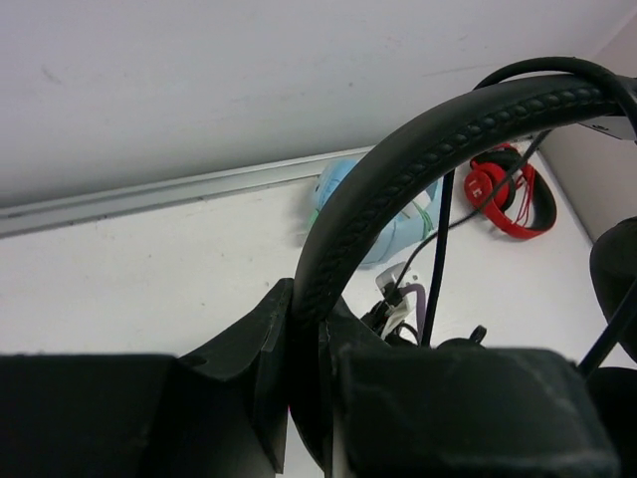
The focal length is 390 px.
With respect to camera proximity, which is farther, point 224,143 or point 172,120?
point 224,143

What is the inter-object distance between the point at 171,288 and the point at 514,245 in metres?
0.606

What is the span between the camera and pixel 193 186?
65.4cm

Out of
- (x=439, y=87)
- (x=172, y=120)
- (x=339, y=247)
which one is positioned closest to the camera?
(x=339, y=247)

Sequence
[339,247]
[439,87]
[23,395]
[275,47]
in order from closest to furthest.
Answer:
1. [23,395]
2. [339,247]
3. [275,47]
4. [439,87]

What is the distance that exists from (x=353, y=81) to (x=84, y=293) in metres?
0.506

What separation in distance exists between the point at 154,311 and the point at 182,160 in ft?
0.819

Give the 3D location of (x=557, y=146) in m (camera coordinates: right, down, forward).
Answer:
(0.530, -0.218, 0.863)

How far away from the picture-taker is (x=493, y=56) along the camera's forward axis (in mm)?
652

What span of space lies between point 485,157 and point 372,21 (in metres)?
0.331

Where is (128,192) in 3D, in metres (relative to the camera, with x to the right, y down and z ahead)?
(-0.314, -0.084, 0.630)

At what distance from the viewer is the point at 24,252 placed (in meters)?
0.547

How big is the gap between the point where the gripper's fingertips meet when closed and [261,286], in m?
0.462

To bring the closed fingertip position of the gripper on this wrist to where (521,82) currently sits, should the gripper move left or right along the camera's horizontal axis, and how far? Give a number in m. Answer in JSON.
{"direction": "right", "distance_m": 0.054}

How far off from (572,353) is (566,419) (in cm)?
78.4

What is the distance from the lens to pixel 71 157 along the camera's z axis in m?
0.556

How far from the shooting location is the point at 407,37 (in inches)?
21.82

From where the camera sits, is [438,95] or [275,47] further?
[438,95]

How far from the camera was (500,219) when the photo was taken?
0.683 meters

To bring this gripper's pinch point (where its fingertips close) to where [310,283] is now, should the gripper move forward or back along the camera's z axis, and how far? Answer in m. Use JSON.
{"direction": "back", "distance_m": 0.046}

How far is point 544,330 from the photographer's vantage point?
26.56 inches

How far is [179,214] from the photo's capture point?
61.6 centimetres

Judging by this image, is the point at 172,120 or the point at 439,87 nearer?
the point at 172,120

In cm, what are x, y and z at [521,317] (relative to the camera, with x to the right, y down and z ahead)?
(34.9, 12.7, 67.4)

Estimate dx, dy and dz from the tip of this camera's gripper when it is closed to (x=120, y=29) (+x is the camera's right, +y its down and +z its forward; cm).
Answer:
(-20.9, -24.7, 26.3)

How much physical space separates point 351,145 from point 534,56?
0.361 meters

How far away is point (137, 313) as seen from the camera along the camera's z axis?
550 millimetres
